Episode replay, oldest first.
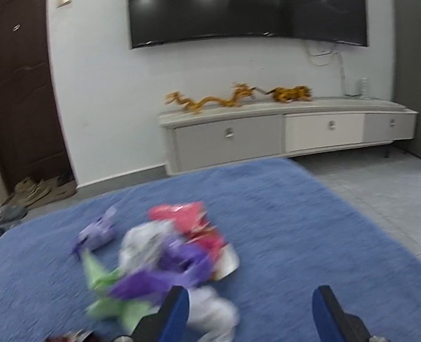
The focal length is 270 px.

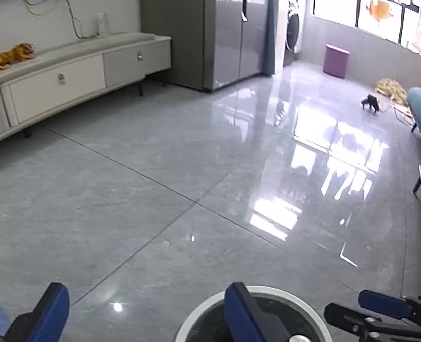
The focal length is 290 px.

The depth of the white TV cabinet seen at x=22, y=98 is 1.08 m.
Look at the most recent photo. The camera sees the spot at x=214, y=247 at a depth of 0.82 m.
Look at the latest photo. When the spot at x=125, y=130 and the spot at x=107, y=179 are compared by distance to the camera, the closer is the spot at x=107, y=179.
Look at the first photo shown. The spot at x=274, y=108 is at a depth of 1.39 m.
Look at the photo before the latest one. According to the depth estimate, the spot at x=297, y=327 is 0.18 m from the camera.
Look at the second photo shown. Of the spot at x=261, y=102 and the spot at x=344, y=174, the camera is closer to the spot at x=344, y=174.
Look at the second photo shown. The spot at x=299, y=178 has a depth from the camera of 1.19 m.
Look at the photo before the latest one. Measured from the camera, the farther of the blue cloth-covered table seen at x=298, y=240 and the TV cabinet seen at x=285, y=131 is the TV cabinet.
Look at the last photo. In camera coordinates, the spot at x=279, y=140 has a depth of 1.47 m.
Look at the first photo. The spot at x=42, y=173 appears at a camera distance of 2.01 m.
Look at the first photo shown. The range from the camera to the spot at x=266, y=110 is 1.37 m.
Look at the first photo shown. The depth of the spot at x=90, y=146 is 1.52 m.
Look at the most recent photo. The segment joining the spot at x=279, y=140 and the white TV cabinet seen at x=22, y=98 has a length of 1.29 m.
